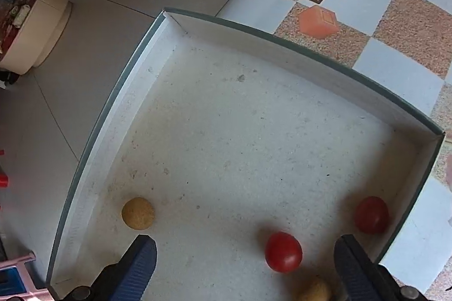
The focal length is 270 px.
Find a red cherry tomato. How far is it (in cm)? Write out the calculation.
Position in the image: (283, 252)
Opposite edges: (266, 244), (300, 261)
Span in pixels = sqrt((300 - 266)^2 + (261 - 244)^2) = 38 px
Physical span: about 2.2 cm
Distance = focal length * physical span / span in pixels = 270 * 2.2 / 38 = 15.6 cm
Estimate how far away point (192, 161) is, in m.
0.188
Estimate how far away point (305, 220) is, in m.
0.160
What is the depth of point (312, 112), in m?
0.165
